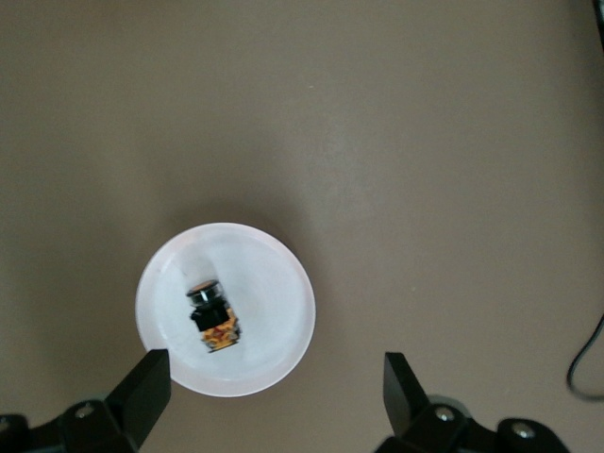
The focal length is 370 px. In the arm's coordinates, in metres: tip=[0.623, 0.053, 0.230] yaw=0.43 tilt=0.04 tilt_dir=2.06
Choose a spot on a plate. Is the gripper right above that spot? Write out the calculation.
Plate: at (283, 274)
Spot straight below the gripper: (292, 270)
Error right in the picture ≈ -0.010 m
Error up in the picture ≈ -0.004 m
Picture right, in the arm's axes = (cos(yaw), sin(yaw)) = (cos(0.43), sin(0.43)) = (0.909, 0.417)
Picture up, in the arm's axes = (-sin(yaw), cos(yaw)) = (-0.417, 0.909)
Move = error right * picture right + error up * picture up = -0.010 * (0.909, 0.417) + (-0.004) * (-0.417, 0.909) = (-0.007, -0.008) m
Target = tip + move = (0.623, 0.053) + (-0.007, -0.008) = (0.616, 0.045) m
Length of the move = sqrt((-0.007)^2 + (-0.008)^2) = 0.011 m
Lined up (within 0.02 m)? 0.011 < 0.02, so yes
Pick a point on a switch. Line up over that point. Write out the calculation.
Switch: at (212, 316)
Spot straight below the gripper: (292, 270)
Error right in the picture ≈ -0.080 m
Error up in the picture ≈ -0.042 m
Picture right, in the arm's axes = (cos(yaw), sin(yaw)) = (cos(0.43), sin(0.43)) = (0.909, 0.417)
Picture up, in the arm's axes = (-sin(yaw), cos(yaw)) = (-0.417, 0.909)
Move = error right * picture right + error up * picture up = -0.080 * (0.909, 0.417) + (-0.042) * (-0.417, 0.909) = (-0.055, -0.072) m
Target = tip + move = (0.623, 0.053) + (-0.055, -0.072) = (0.568, -0.019) m
Length of the move = sqrt((-0.055)^2 + (-0.072)^2) = 0.091 m
Already lined up (within 0.02 m)? 0.091 >= 0.02, so no
